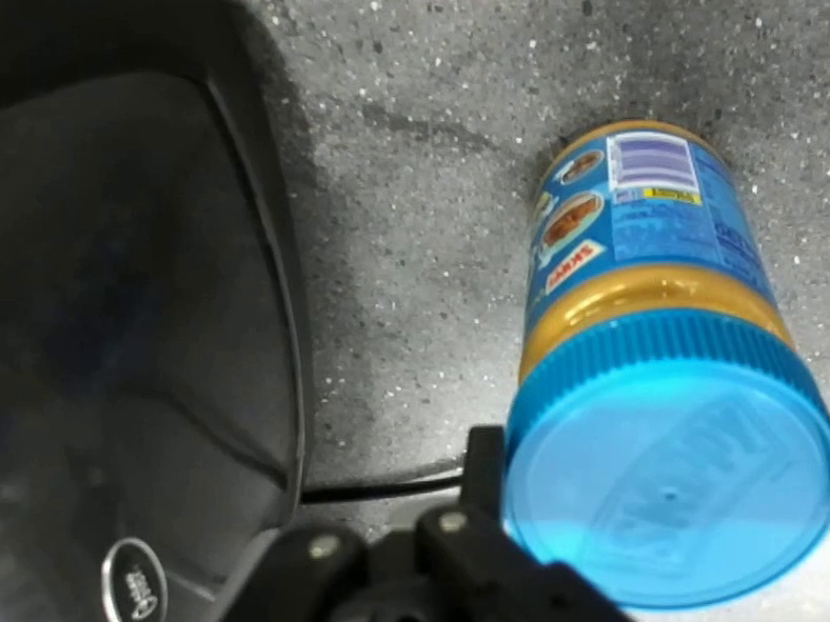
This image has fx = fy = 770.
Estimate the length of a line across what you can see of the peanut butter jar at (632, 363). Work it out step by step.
Real size ≈ 6.8 cm
Edges: (523, 349), (818, 388)
Size in pixels = √((818 - 523)² + (388 - 349)²) = 298 px
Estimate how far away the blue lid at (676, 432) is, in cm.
17.3
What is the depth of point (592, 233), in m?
0.206
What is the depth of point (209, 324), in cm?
23.2
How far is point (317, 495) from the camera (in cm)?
38.8
